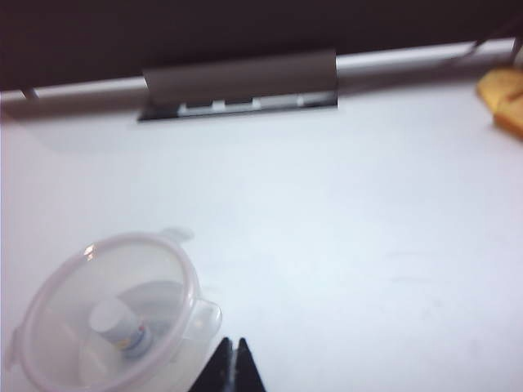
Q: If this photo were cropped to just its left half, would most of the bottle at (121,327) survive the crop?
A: yes
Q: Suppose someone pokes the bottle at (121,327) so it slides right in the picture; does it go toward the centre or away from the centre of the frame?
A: toward the centre
